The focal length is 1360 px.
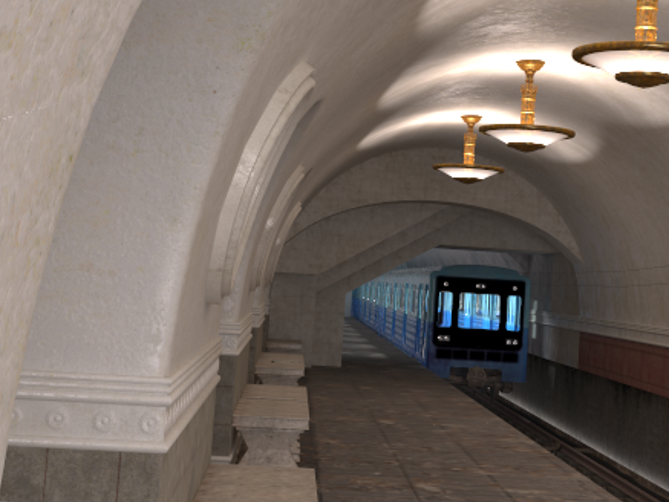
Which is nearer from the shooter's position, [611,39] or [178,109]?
[178,109]

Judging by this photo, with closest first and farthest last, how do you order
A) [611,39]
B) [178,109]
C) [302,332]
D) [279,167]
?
[178,109] < [279,167] < [611,39] < [302,332]

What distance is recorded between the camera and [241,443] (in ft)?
43.3

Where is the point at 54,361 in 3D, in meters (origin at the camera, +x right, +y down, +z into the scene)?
(-0.98, 0.38, 4.88)

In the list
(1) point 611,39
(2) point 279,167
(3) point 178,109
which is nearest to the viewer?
(3) point 178,109

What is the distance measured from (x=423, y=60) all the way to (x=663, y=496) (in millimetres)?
8689

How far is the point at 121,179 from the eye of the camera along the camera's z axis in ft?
15.8

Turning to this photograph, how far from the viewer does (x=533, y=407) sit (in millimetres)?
29250

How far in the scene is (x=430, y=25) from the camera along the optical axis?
10.3 metres

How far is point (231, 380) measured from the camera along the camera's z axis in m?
10.9

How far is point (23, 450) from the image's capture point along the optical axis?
4.86 m

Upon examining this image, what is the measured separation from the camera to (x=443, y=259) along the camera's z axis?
45.1 m

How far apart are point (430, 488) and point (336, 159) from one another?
810 cm

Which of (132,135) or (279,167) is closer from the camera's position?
(132,135)

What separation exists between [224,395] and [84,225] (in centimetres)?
614

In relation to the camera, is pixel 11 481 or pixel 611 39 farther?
pixel 611 39

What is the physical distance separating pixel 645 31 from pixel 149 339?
5.37 meters

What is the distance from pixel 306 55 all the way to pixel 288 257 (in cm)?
1796

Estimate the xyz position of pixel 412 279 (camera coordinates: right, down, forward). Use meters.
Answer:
(1.91, 0.68, 33.13)

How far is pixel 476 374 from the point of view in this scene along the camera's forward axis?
2860cm

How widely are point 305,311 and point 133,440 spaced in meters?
20.2

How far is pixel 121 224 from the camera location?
4.86 metres

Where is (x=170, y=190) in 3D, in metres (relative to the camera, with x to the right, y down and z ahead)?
(-0.58, -0.22, 4.84)
